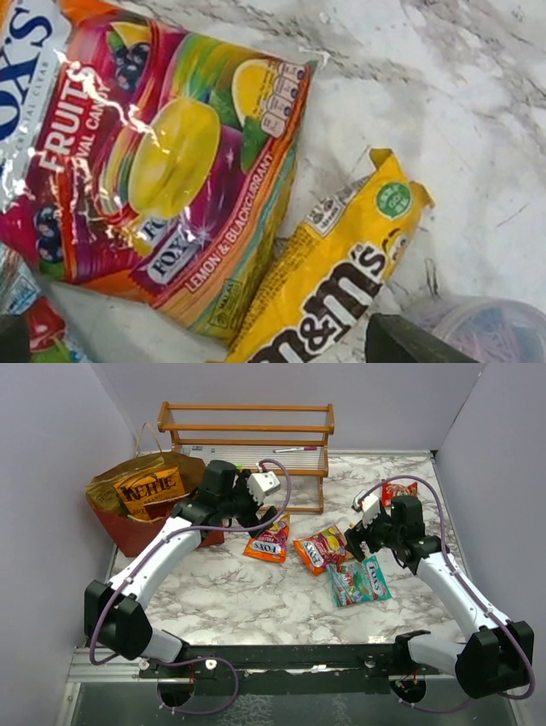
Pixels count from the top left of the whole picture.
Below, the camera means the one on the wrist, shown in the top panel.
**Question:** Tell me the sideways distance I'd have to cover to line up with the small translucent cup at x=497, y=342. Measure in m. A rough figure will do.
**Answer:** Roughly 0.12m to the right.

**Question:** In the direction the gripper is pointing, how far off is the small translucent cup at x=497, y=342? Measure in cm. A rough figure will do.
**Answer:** 5cm or so.

